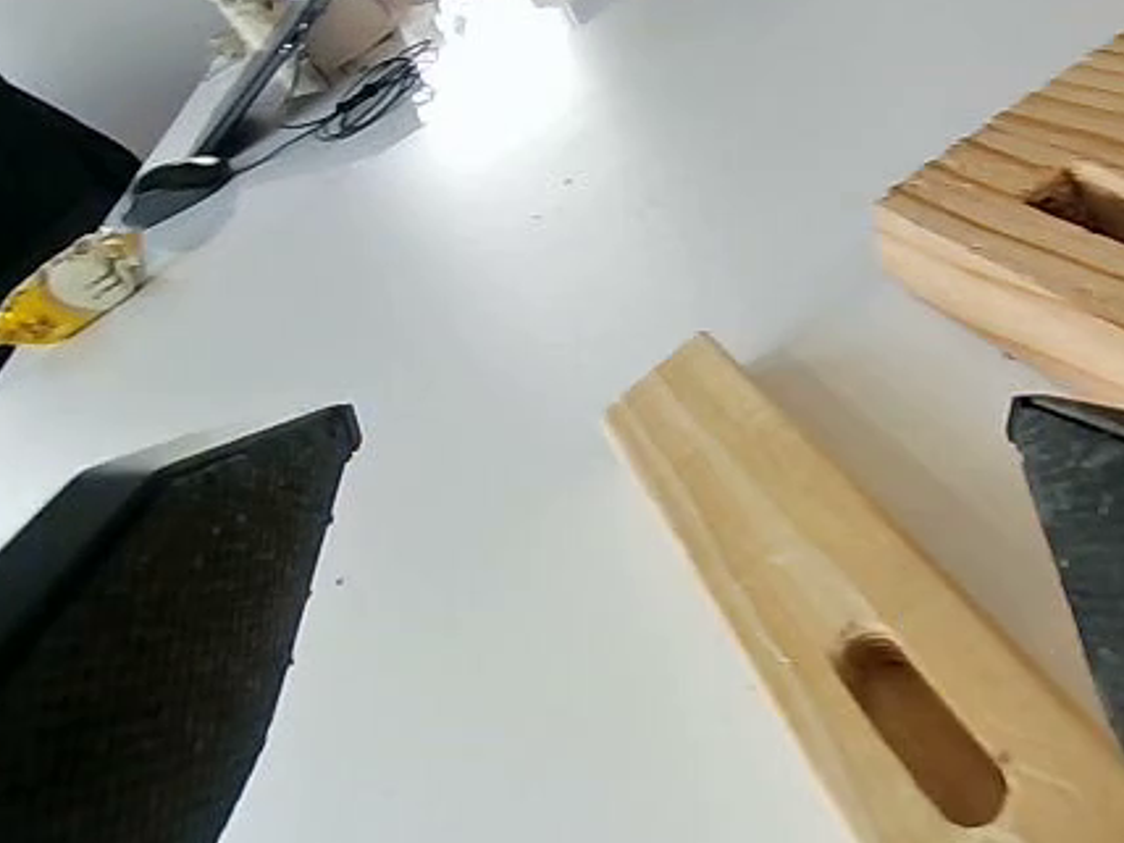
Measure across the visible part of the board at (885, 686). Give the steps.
Physical span ≈ 3.4 cm
Edges: (800, 742), (985, 621)
Span in pixels = √((985 − 800)² + (742 − 621)²) = 221 px
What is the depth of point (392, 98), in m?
0.659
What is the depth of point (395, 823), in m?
0.163
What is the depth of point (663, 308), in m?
0.259
